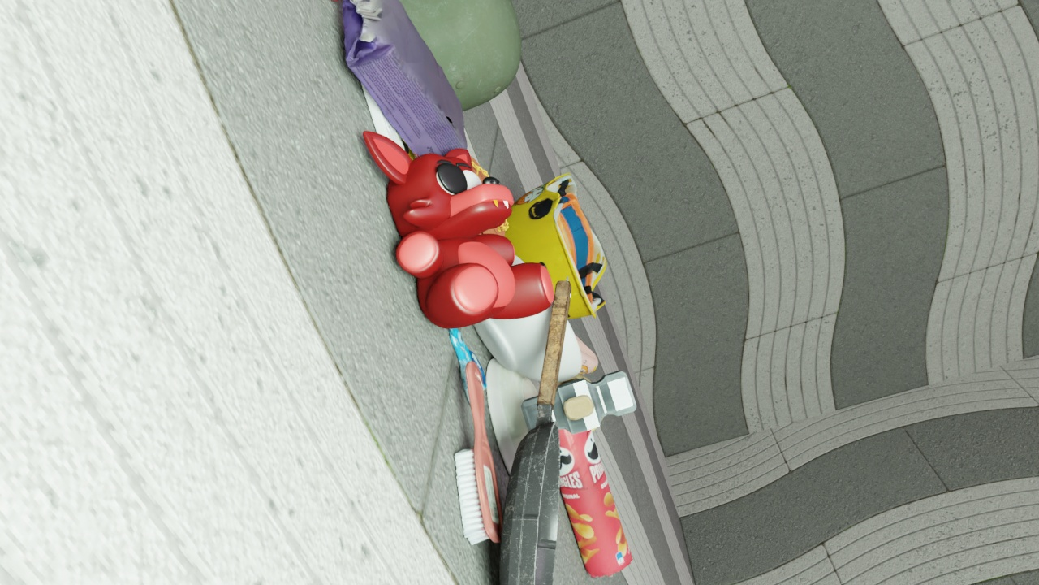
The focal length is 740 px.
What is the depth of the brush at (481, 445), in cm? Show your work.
Opposite edges: (467, 362), (490, 541)
True span across the line of sight: about 16.3 cm
Span in pixels = sqrt((490 - 467)^2 + (541 - 362)^2) = 180 px
Depth = focal length * true span / span in pixels = 740 * 16.3 / 180 = 67.0 cm
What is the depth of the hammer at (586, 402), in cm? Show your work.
Opposite edges: (524, 417), (634, 395)
True span across the line of sight: about 14.2 cm
Span in pixels = sqrt((634 - 524)^2 + (417 - 395)^2) = 112 px
Depth = focal length * true span / span in pixels = 740 * 14.2 / 112 = 93.8 cm
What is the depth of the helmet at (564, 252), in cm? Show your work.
Opposite edges: (534, 188), (587, 316)
True span across the line of sight: about 21.4 cm
Span in pixels = sqrt((587 - 534)^2 + (316 - 188)^2) = 139 px
Depth = focal length * true span / span in pixels = 740 * 21.4 / 139 = 113.9 cm
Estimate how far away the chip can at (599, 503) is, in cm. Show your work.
Opposite edges: (563, 429), (610, 576)
True span across the line of sight: about 21.5 cm
Span in pixels = sqrt((610 - 563)^2 + (576 - 429)^2) = 154 px
Depth = focal length * true span / span in pixels = 740 * 21.5 / 154 = 103.3 cm
